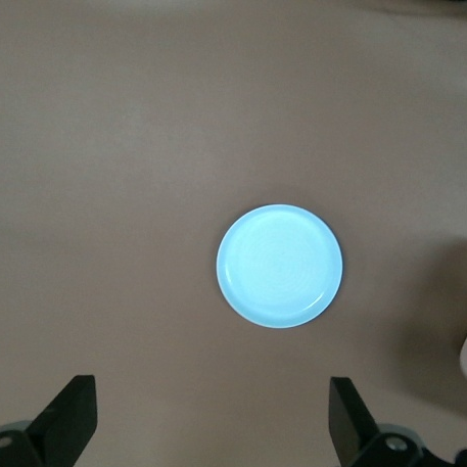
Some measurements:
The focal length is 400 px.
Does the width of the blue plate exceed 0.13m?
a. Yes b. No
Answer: a.
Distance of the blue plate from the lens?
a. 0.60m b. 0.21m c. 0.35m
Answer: a.
